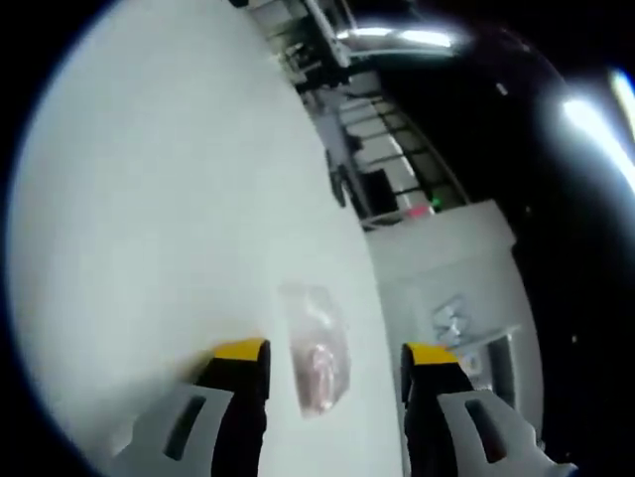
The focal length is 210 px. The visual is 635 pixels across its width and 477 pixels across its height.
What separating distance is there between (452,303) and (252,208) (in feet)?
8.627

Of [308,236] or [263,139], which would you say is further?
[308,236]

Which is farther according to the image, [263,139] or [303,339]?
[263,139]

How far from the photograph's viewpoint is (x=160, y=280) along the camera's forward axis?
6.8cm

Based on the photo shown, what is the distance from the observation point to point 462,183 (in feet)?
9.732

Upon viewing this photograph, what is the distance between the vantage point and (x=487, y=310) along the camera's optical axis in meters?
1.950

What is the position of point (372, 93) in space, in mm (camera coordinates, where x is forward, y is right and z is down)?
(4196, 1066, -3837)

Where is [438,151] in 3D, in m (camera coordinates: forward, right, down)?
(3.360, 2.070, -1.823)

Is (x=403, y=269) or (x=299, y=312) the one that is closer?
(x=299, y=312)

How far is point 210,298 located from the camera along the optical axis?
9.4cm

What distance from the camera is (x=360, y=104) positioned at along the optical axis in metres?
4.580

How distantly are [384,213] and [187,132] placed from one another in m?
2.770

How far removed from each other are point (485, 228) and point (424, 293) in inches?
49.82

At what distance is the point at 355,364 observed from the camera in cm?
29.8

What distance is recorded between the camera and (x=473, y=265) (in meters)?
2.228

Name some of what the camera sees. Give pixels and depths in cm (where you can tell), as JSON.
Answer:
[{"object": "white table", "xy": [159, 229], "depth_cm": 7.2}, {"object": "small clear resealable bag", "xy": [317, 349]}]

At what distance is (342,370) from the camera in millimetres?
174

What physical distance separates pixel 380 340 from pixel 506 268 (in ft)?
8.547
